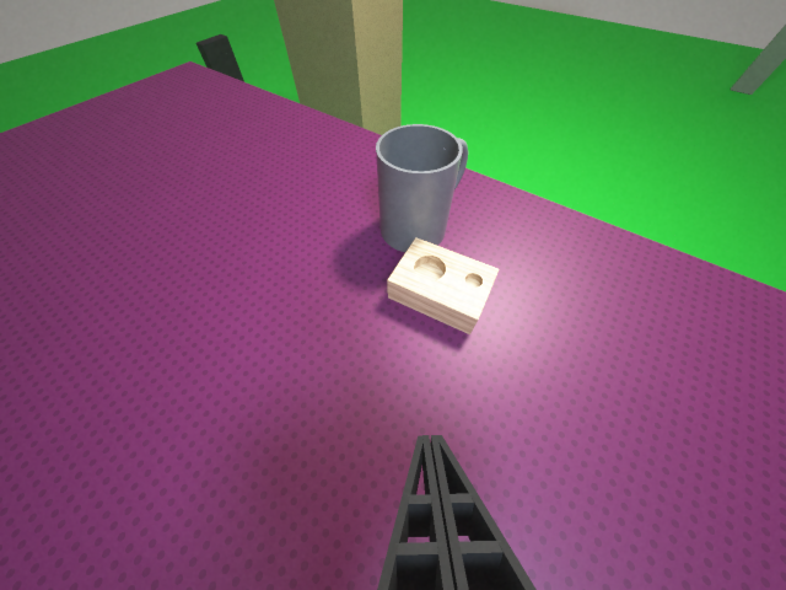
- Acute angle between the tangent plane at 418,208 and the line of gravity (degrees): 0°
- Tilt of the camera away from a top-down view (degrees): 32°
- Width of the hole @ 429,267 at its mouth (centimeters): 3.0 cm
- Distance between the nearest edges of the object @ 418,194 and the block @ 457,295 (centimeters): 0.5 cm
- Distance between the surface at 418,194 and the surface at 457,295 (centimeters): 9.4 cm
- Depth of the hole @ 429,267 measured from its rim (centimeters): 1.2 cm
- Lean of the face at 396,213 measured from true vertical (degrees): 0°
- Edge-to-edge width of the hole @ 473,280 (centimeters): 1.6 cm
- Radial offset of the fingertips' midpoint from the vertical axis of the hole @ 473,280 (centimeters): 15.4 cm
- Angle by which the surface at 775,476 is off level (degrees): 0°
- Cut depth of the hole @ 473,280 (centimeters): 0.8 cm
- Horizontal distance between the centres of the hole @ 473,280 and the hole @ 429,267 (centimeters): 4.1 cm
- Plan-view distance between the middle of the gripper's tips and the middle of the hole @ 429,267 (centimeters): 15.7 cm
